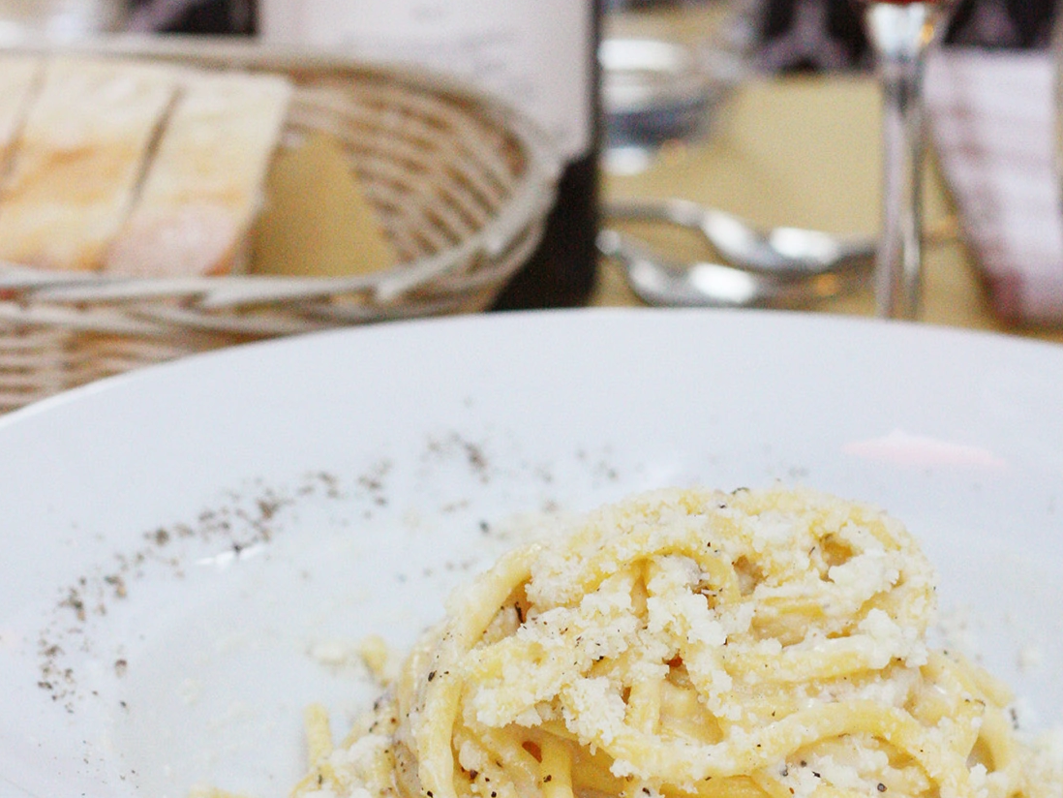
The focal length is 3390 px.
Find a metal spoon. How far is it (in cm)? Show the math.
Pixel: (753, 242)
Opposite edges: (603, 204), (868, 263)
Apparent size = sqrt((868 - 603)^2 + (263 - 204)^2) = 271 px
Actual size: about 5.9 cm
Distance = focal length * actual size / apparent size = 3390 * 5.9 / 271 = 73.8 cm
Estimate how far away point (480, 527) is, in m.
0.548
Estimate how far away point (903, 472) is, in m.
0.552
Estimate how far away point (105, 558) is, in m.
0.519
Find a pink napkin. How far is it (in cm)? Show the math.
Pixel: (1006, 174)
Opposite edges: (975, 52), (1045, 324)
Apparent size = sqrt((1045 - 975)^2 + (324 - 52)^2) = 281 px
Actual size: about 6.1 cm
Distance = focal length * actual size / apparent size = 3390 * 6.1 / 281 = 73.6 cm
